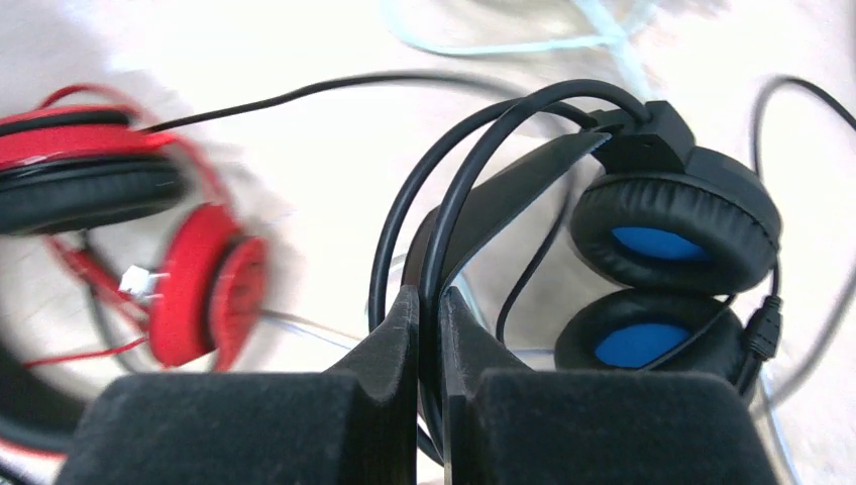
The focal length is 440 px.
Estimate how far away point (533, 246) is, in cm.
29.6
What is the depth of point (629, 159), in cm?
20.7
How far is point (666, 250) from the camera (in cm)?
22.7
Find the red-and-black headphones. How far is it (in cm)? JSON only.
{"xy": [90, 171], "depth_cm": 19.7}
